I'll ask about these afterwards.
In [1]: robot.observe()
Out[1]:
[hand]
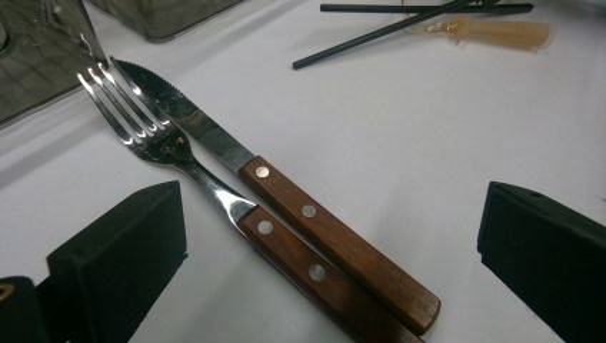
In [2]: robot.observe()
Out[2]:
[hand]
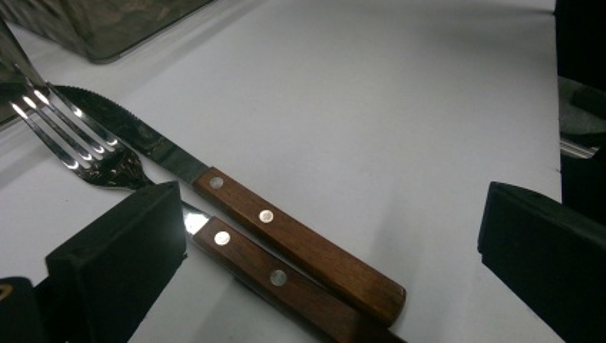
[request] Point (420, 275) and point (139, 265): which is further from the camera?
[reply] point (420, 275)
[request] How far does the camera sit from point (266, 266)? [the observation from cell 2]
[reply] 11.5 cm
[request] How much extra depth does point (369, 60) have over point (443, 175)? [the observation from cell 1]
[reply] 5.0 cm
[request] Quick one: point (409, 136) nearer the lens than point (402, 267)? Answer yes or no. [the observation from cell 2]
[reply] no
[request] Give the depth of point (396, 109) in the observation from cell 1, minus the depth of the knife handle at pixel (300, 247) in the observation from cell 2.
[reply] 6.8 cm
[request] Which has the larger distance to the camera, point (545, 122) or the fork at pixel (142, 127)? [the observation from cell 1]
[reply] point (545, 122)
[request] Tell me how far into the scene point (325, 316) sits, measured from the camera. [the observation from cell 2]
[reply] 10.6 cm
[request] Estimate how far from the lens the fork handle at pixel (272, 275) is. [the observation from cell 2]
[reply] 11.3 cm
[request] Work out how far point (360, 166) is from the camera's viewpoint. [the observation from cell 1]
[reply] 15.9 cm
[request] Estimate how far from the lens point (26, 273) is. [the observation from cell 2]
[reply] 11.3 cm
